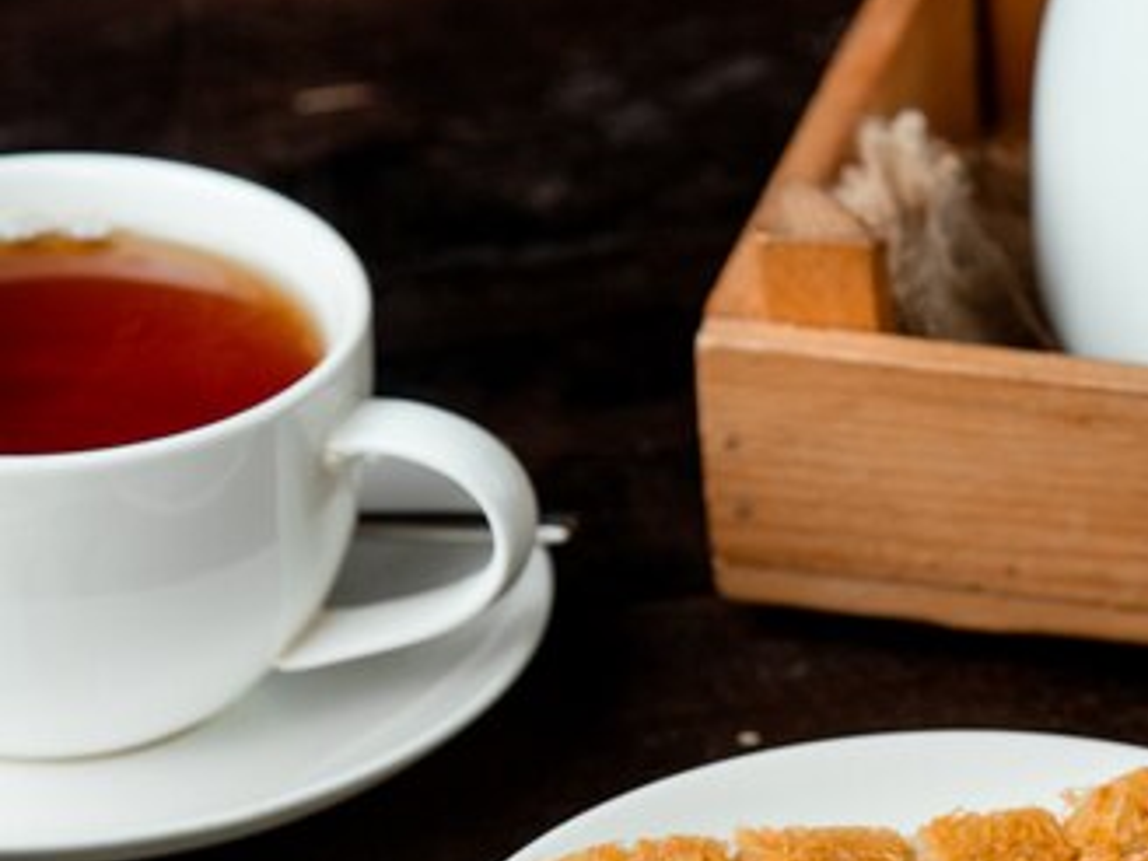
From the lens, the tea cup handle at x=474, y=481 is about 0.904 m away.
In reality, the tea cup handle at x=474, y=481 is 0.039 m wide.
